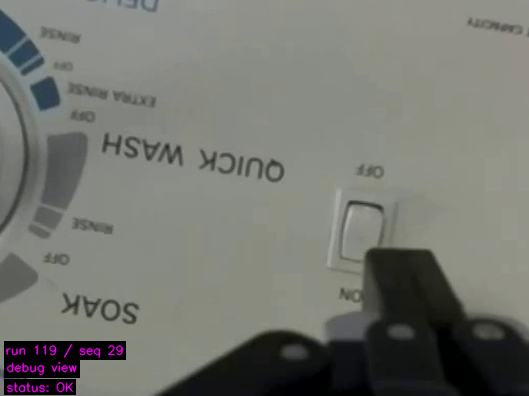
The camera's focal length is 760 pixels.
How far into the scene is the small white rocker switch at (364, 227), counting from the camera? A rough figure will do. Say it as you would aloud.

one hundred ninety-seven millimetres

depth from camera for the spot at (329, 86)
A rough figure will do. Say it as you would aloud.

two hundred two millimetres

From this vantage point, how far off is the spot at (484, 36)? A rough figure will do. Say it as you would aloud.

two hundred ten millimetres

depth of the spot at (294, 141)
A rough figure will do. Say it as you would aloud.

one hundred ninety-nine millimetres

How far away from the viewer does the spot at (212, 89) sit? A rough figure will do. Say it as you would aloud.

one hundred ninety-nine millimetres

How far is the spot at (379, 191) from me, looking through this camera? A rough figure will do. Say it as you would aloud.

one hundred ninety-nine millimetres

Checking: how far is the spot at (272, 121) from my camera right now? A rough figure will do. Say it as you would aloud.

one hundred ninety-nine millimetres

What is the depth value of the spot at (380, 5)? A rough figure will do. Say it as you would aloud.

two hundred nine millimetres

